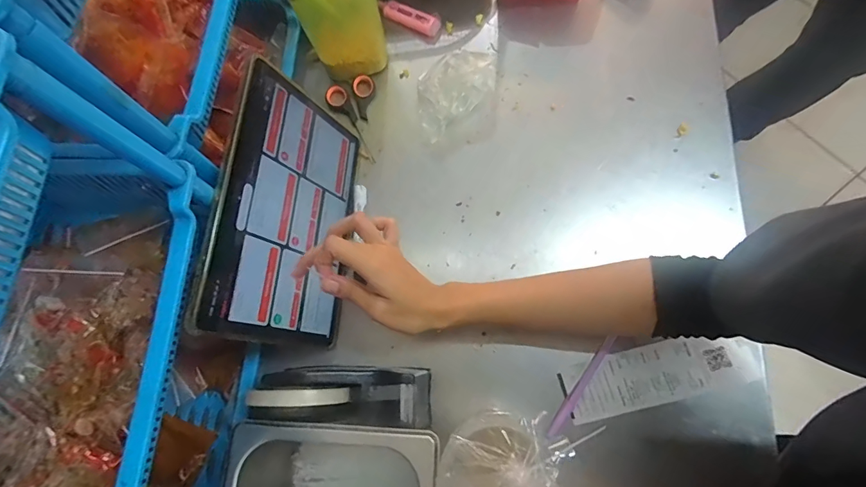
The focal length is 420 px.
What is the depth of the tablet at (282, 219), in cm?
42.2
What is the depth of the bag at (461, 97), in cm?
51.7
